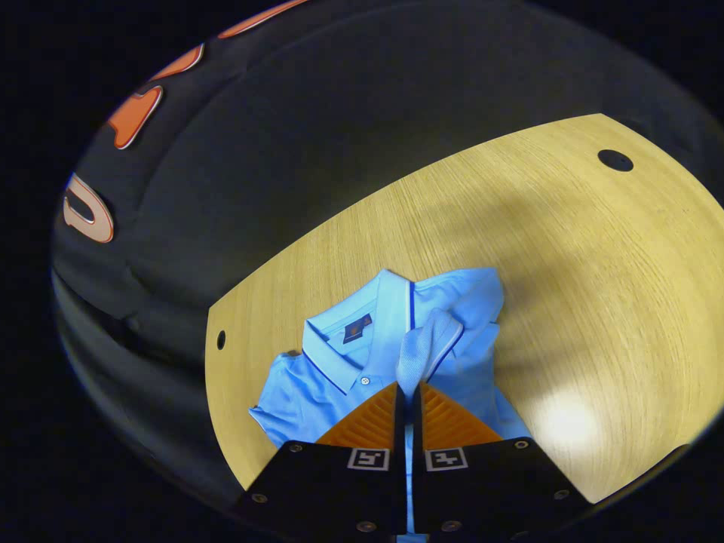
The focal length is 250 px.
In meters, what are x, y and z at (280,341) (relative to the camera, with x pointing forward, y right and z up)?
(0.350, -0.132, -0.121)

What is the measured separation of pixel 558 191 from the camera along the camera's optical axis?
0.193m

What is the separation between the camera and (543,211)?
19.7 cm

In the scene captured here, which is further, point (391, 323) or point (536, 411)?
point (391, 323)

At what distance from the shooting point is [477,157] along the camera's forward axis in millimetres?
289

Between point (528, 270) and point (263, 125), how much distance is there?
34.7cm

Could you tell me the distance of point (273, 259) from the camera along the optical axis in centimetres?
48.0

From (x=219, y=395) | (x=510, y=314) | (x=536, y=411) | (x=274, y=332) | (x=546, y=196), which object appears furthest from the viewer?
(x=219, y=395)

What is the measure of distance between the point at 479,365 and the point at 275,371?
272mm

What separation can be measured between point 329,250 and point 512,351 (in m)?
0.298

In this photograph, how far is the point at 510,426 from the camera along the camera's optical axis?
127mm

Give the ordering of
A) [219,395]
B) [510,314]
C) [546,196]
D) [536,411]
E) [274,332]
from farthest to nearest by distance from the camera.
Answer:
[219,395]
[274,332]
[546,196]
[510,314]
[536,411]

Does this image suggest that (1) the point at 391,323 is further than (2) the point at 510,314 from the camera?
Yes

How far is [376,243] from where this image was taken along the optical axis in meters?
0.321

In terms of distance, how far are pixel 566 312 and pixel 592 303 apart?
2.8 cm

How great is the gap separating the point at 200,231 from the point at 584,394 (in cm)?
57.4

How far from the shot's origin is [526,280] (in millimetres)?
183

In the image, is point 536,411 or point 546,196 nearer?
point 536,411

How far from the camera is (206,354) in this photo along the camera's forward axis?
531mm

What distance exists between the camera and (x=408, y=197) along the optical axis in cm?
32.9

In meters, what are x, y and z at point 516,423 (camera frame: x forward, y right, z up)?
(0.126, 0.117, -0.140)

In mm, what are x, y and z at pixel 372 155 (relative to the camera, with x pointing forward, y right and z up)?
(308, 9, 186)

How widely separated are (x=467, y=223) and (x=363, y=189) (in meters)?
0.190
